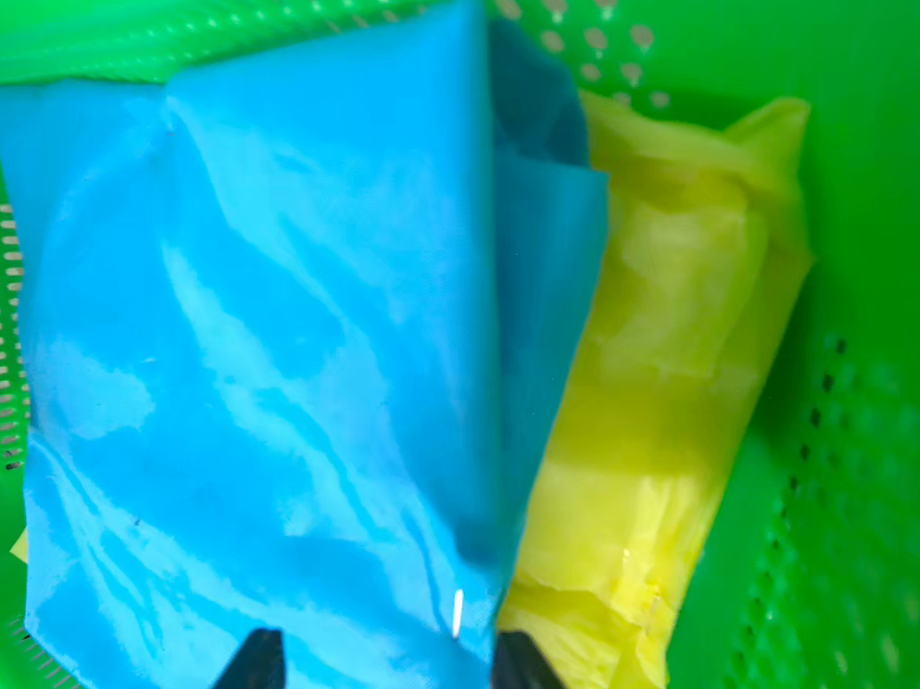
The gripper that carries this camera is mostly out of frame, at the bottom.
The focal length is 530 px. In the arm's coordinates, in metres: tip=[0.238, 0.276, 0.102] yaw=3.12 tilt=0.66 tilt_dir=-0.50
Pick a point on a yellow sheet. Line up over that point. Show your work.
Yellow sheet: at (707, 252)
Going straight down, the gripper lands at: (448, 605)
Error right in the picture ≈ 0.039 m
Error up in the picture ≈ 0.070 m
Picture right, in the arm's axes = (cos(yaw), sin(yaw)) = (cos(3.12), sin(3.12)) = (-1.000, 0.022)
Picture up, in the arm's axes = (-sin(yaw), cos(yaw)) = (-0.022, -1.000)
Move = error right * picture right + error up * picture up = 0.039 * (-1.000, 0.022) + 0.070 * (-0.022, -1.000) = (-0.041, -0.069) m
Target = tip + move = (0.238, 0.276) + (-0.041, -0.069) = (0.197, 0.207) m
Length of the move = sqrt((-0.041)^2 + (-0.069)^2) = 0.080 m
Lined up to begin with (within 0.02 m)? 0.080 >= 0.02, so no
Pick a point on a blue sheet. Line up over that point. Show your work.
Blue sheet: at (314, 229)
Going straight down, the gripper lands at: (448, 605)
Error right in the picture ≈ -0.032 m
Error up in the picture ≈ 0.073 m
Picture right, in the arm's axes = (cos(yaw), sin(yaw)) = (cos(3.12), sin(3.12)) = (-1.000, 0.022)
Picture up, in the arm's axes = (-sin(yaw), cos(yaw)) = (-0.022, -1.000)
Move = error right * picture right + error up * picture up = -0.032 * (-1.000, 0.022) + 0.073 * (-0.022, -1.000) = (0.030, -0.074) m
Target = tip + move = (0.238, 0.276) + (0.030, -0.074) = (0.268, 0.202) m
Length of the move = sqrt(0.030^2 + (-0.074)^2) = 0.080 m
Lined up to begin with (within 0.02 m)? 0.080 >= 0.02, so no
